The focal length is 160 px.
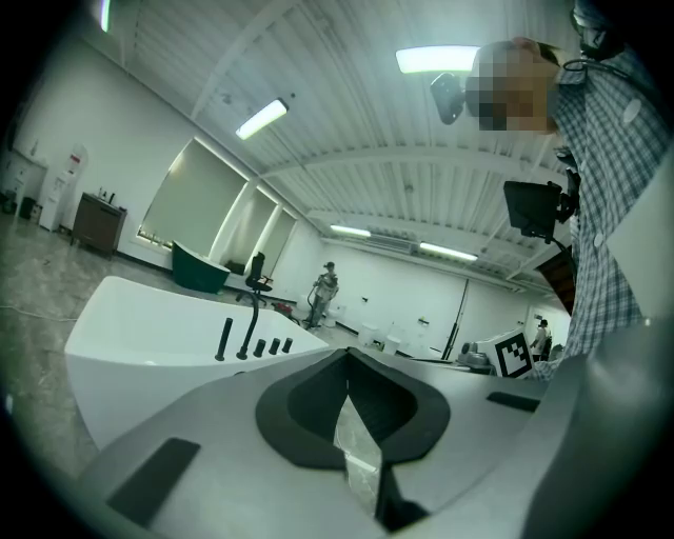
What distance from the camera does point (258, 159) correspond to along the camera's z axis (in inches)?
122.43

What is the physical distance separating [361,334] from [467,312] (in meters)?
3.012

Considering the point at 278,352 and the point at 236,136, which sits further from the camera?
the point at 236,136

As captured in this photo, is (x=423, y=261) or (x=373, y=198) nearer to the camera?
(x=373, y=198)

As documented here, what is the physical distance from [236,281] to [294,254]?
2.167 m

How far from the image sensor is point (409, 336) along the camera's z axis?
13.724 feet

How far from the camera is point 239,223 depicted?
3686 mm

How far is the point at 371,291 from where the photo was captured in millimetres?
5029

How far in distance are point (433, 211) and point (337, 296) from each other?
394.1cm

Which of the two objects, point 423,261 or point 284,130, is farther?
point 423,261

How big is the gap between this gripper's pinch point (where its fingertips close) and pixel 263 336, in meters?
1.823

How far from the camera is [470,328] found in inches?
136.78

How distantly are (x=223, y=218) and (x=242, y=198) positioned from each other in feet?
2.300

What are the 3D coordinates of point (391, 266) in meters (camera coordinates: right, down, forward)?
(1.614, -0.026, 4.952)

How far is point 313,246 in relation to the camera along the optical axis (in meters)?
6.150

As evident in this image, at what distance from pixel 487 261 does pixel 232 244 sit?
6472mm

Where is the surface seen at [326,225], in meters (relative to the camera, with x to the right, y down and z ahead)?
(-0.503, -1.526, 5.638)

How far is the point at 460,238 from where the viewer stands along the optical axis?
108.93 inches

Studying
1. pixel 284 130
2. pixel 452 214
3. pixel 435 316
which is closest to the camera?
pixel 284 130

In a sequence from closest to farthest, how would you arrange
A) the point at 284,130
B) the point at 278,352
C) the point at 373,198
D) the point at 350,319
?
the point at 278,352 < the point at 284,130 < the point at 373,198 < the point at 350,319

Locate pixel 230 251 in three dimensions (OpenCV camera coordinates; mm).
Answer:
(-2893, -435, 3649)

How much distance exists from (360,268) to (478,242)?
3534 millimetres

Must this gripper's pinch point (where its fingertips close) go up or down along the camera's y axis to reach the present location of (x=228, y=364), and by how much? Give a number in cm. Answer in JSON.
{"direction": "down", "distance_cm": 39.2}

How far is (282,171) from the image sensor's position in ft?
9.813

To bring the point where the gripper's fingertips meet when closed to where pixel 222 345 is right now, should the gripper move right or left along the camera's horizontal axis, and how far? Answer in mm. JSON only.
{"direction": "left", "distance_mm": 520}

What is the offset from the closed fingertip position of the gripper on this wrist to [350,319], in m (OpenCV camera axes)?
(0.298, 1.657, 4.960)

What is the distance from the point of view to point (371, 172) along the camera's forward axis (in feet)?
8.148
